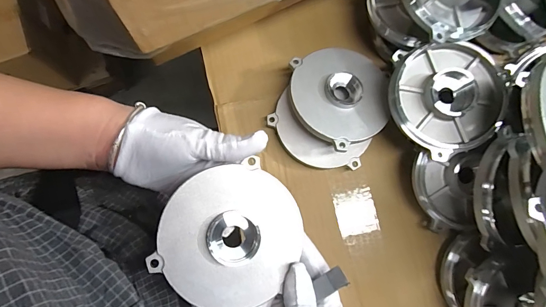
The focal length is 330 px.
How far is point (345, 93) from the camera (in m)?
0.347
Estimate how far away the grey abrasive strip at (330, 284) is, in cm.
26.0
